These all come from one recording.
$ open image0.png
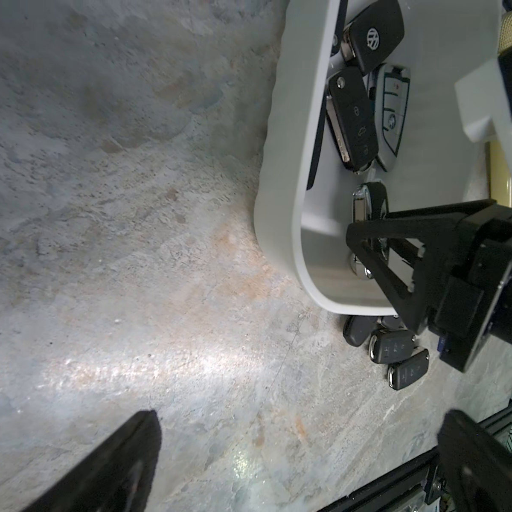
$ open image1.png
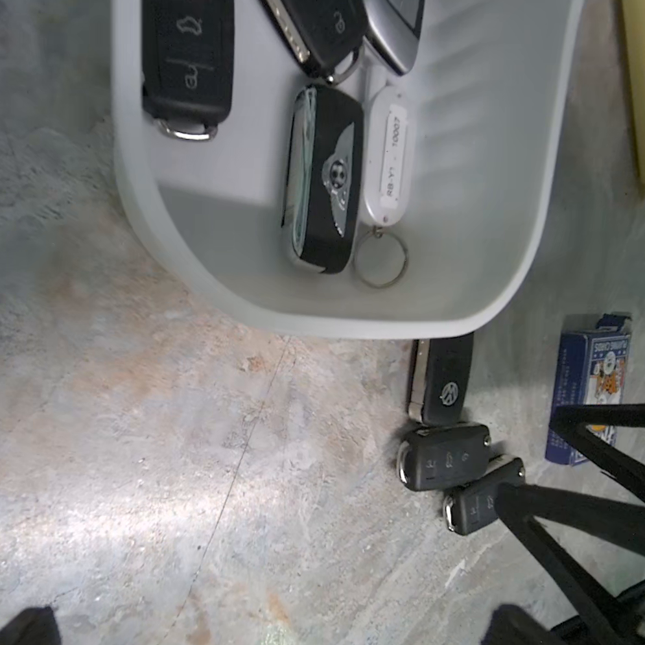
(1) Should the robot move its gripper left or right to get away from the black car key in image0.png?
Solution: left
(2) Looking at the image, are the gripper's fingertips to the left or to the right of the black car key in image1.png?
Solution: left
